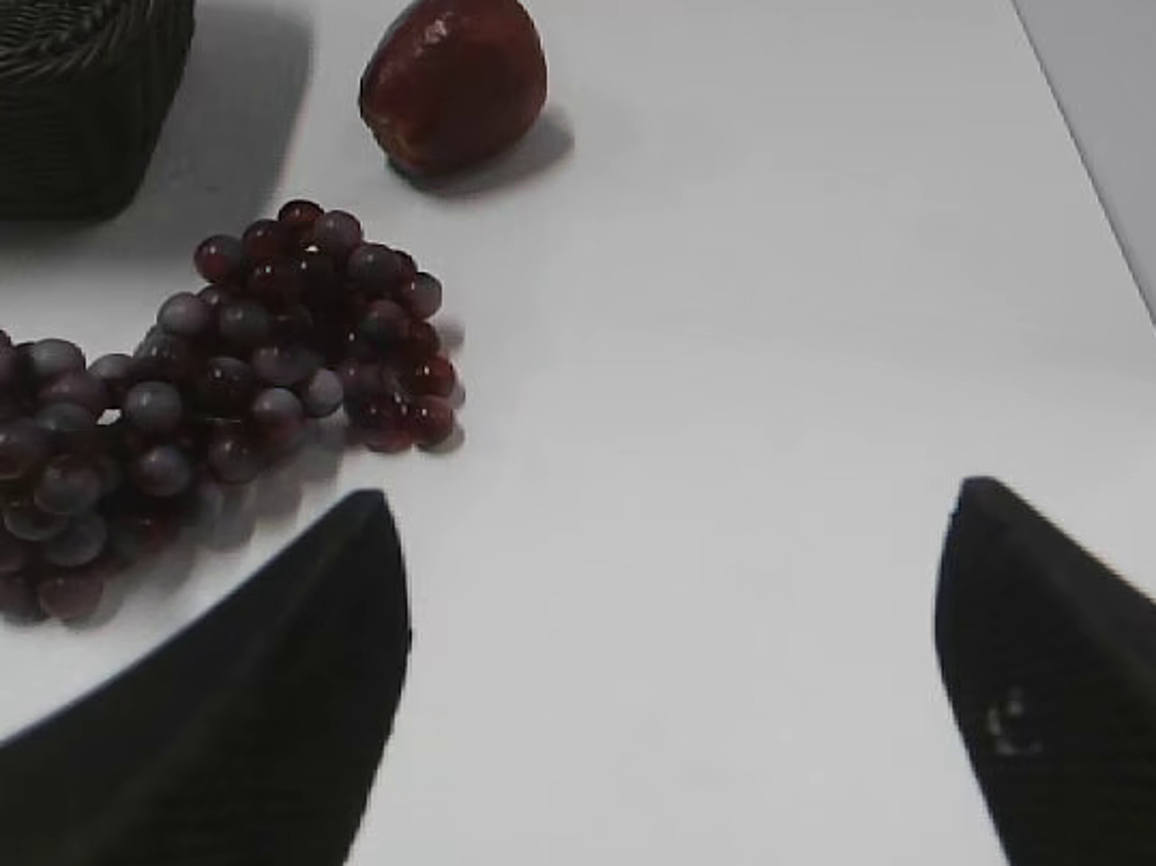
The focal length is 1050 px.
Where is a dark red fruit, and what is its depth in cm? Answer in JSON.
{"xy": [453, 71], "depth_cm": 45.2}
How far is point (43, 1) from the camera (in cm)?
53.7
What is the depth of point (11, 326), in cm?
41.8
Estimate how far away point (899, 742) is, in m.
0.346
